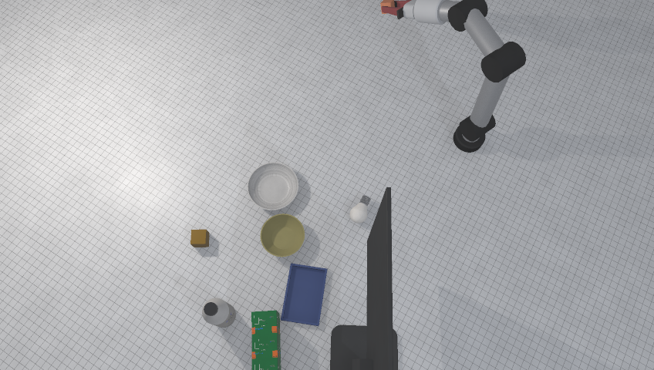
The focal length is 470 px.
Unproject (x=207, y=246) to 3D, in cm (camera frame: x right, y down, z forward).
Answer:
(-32.4, 16.7, 127.7)

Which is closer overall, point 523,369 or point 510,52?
point 510,52

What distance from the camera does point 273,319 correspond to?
113.4 centimetres

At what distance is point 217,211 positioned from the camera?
4.340 feet

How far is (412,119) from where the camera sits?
1.432 m

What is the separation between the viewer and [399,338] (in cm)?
120.6

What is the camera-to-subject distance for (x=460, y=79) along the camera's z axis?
4.866 feet

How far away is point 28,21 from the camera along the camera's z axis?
5.083 feet

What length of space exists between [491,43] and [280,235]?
2.374 feet

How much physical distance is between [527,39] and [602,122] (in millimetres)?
357

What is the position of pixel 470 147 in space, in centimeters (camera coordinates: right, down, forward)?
(41.8, -10.9, 136.3)

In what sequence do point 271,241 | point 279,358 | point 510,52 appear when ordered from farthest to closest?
point 271,241 → point 279,358 → point 510,52

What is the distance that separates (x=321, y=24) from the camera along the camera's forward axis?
1.555 m

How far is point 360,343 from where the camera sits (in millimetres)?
1192

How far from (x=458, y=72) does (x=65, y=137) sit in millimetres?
1223

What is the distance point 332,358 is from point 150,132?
83.8 cm

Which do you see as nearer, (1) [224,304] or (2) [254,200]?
(1) [224,304]

